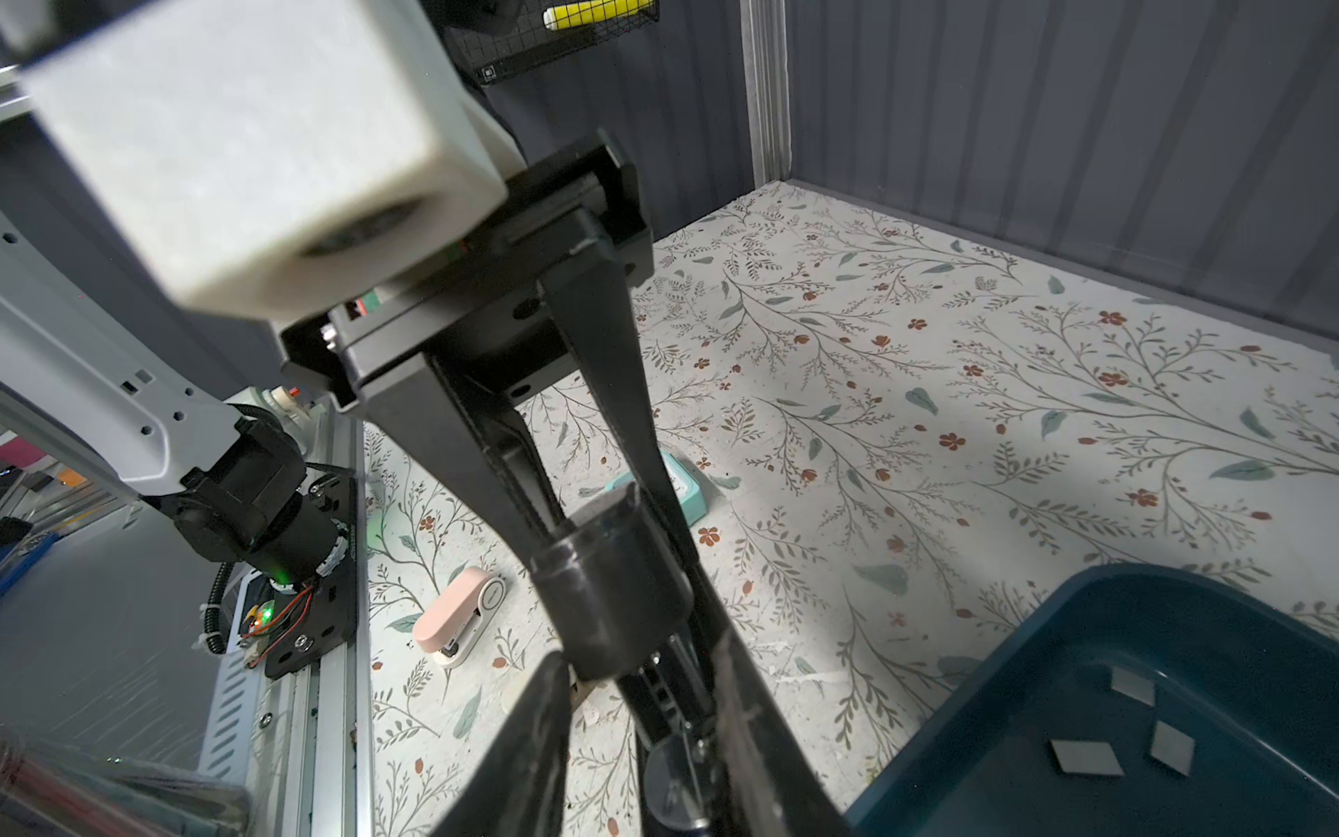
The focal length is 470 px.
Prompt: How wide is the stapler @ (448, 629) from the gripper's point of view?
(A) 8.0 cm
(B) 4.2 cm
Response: B

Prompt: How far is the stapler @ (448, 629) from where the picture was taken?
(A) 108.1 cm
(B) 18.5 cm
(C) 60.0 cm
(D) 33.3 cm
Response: D

